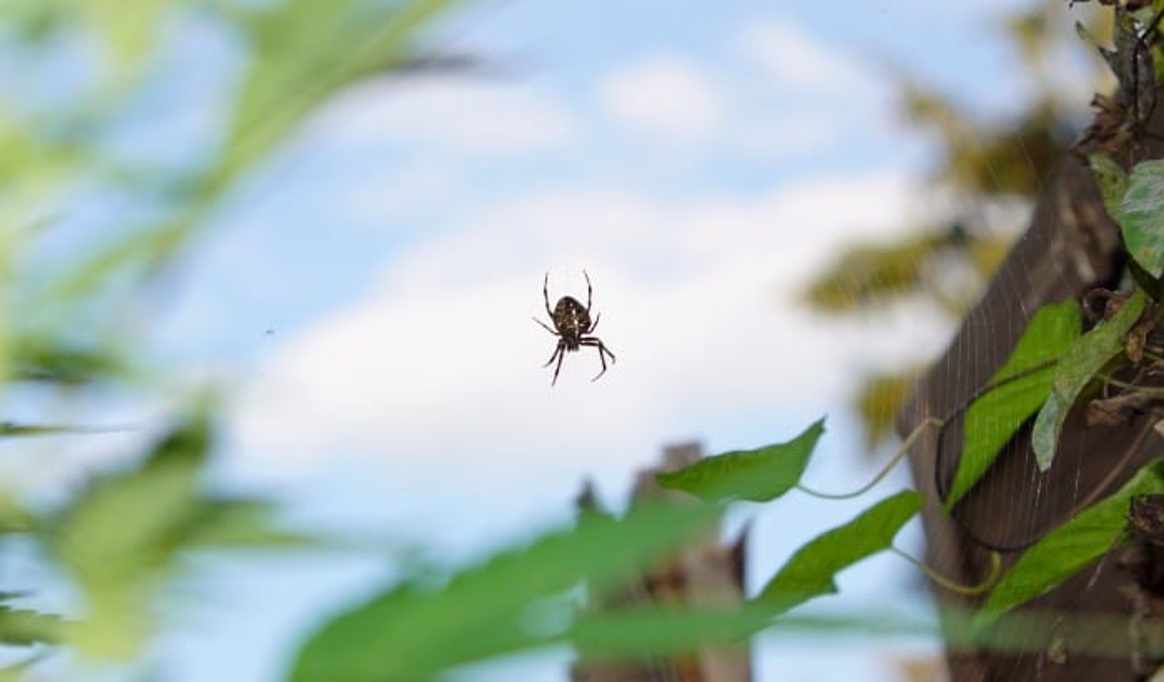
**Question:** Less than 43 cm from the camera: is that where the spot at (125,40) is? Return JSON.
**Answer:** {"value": true}

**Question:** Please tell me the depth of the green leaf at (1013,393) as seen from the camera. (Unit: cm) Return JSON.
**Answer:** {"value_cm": 50.9}

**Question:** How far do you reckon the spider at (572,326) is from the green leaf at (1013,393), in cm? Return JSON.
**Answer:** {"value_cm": 19.7}

